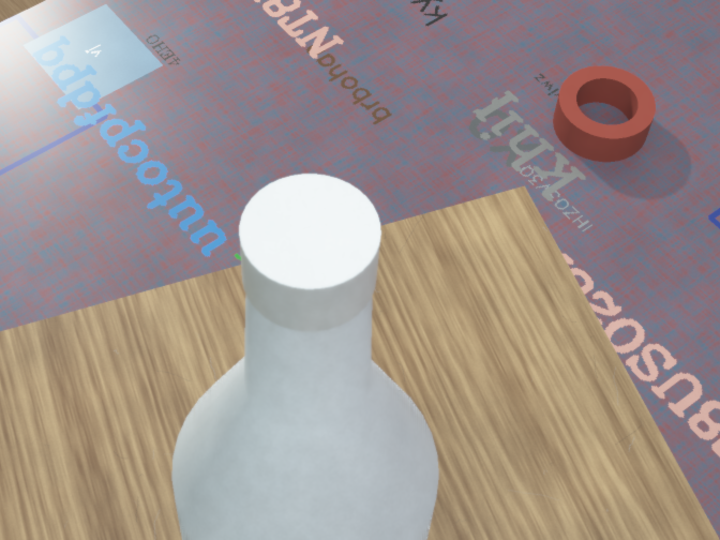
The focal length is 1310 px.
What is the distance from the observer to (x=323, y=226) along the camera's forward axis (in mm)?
278

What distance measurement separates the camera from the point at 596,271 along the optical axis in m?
0.644

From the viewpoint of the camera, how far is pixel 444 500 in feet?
1.870

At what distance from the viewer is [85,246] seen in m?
0.639

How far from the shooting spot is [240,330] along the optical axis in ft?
2.014

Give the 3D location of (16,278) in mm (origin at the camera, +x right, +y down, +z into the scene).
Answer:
(-166, 4, 627)

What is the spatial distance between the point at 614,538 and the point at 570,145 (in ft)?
0.708

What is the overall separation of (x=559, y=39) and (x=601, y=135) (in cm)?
8.8

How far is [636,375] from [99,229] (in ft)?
0.882

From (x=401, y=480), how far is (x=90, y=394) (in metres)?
0.277

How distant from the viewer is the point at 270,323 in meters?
0.287

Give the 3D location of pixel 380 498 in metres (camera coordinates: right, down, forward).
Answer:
(0.005, 0.060, 0.343)

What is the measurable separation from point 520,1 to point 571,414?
0.264 metres

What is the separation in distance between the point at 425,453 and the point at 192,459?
6.5 cm

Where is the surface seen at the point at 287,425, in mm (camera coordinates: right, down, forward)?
(-18, 38, 319)

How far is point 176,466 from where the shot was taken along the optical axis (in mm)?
367

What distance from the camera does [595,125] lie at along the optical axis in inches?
26.43

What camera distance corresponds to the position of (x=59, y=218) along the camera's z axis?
25.52 inches
